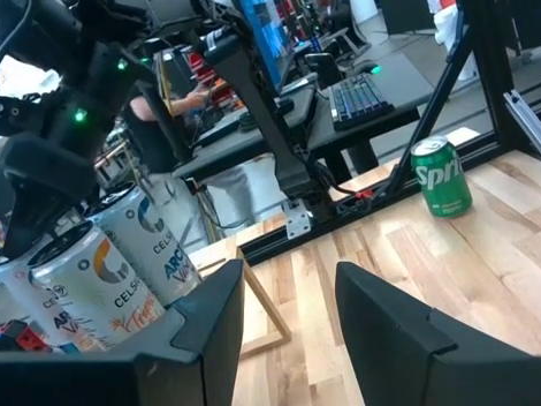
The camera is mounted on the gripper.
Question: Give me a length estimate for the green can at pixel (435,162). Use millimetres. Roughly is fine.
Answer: 130 millimeters

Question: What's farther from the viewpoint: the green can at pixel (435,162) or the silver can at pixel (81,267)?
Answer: the green can

